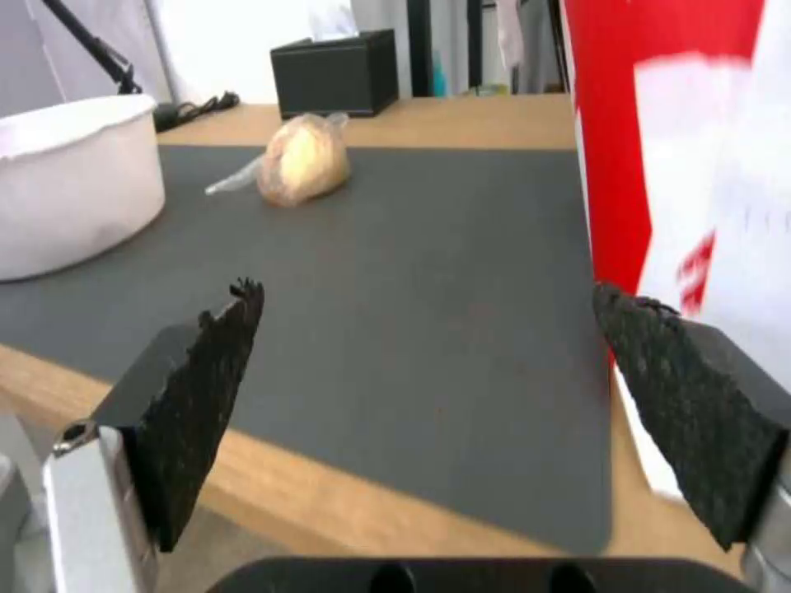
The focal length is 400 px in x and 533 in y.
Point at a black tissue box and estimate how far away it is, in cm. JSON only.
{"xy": [344, 75], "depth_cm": 70.4}
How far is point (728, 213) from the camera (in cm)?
13.6
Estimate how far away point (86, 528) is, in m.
0.06
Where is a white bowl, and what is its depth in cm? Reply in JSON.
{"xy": [81, 170], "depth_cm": 38.1}
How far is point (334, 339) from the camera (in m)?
0.28
